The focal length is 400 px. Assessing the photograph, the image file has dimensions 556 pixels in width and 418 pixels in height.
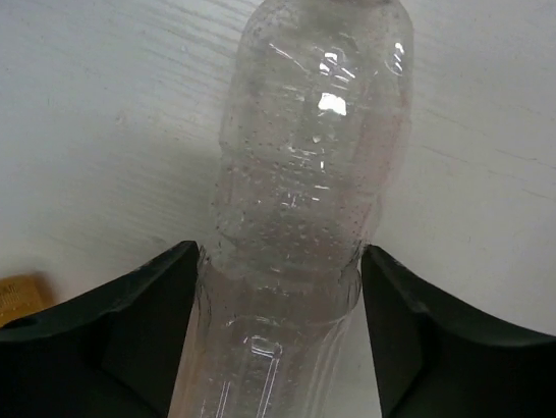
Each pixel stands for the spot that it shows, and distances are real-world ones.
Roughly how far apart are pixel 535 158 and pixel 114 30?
18.7 cm

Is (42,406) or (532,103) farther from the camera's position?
(532,103)

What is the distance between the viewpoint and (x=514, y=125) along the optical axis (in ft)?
0.556

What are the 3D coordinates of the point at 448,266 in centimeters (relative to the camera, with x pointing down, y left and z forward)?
(2.7, -8.0, 18.4)

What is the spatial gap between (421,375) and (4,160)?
0.178m

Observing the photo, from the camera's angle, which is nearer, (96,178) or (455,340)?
(455,340)

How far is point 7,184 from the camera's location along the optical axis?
17.3 cm

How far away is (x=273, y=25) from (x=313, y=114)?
0.118ft

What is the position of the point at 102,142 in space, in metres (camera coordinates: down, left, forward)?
(-0.028, 0.073, 0.169)

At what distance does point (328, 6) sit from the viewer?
5.84 inches

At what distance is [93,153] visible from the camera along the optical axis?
170 millimetres

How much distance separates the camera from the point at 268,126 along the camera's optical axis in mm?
153

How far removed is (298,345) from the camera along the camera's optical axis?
0.175m

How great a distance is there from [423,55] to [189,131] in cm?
10.2

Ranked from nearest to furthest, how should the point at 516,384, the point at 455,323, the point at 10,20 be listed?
1. the point at 516,384
2. the point at 455,323
3. the point at 10,20

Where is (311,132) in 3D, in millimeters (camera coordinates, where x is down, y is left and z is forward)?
(-29, -13, 153)

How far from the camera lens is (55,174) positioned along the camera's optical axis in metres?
0.172

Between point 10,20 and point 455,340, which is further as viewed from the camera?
point 10,20

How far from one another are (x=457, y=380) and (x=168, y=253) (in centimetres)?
9.7

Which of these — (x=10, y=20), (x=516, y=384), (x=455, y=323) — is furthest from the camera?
(x=10, y=20)

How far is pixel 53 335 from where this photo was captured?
6.5 centimetres

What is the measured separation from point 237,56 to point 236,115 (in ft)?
0.080

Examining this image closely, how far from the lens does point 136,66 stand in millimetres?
163
